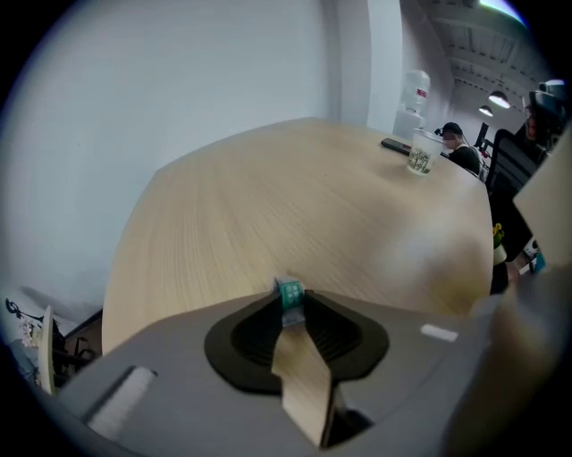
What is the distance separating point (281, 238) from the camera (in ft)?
0.542

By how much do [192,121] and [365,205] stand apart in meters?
0.823

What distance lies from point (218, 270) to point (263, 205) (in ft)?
0.377

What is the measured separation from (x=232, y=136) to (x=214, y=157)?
12.62 inches

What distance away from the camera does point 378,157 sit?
0.274m

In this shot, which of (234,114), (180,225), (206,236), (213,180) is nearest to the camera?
(206,236)

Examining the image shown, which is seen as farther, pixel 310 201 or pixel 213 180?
pixel 213 180

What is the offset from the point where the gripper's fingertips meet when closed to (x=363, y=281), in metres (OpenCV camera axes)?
(0.068, 0.001, 0.011)

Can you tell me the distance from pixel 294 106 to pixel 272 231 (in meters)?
0.930

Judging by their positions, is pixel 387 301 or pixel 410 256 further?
pixel 410 256

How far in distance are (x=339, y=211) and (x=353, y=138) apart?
35.0 cm

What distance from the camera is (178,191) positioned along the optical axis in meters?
0.295

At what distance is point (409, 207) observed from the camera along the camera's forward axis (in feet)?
0.561

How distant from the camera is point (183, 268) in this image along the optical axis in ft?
0.491

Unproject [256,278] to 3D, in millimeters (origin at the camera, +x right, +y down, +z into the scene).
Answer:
(-33, 53, 136)

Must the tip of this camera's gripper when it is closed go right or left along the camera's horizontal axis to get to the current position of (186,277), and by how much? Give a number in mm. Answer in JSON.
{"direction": "left", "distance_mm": 136}

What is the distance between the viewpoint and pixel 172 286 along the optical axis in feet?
0.439

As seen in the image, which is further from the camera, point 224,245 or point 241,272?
point 224,245

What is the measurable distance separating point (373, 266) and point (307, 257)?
7.3 centimetres

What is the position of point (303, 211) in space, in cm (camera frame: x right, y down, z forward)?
(2.2, -2.3, 19.0)

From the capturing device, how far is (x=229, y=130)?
2.005 ft

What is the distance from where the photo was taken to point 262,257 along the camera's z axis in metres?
0.151

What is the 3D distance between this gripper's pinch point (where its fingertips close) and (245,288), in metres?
0.057

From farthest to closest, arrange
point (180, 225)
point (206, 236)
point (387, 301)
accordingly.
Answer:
point (180, 225) > point (206, 236) > point (387, 301)

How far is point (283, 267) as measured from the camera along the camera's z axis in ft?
0.462

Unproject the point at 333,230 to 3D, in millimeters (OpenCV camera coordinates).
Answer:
(57, 3, 163)
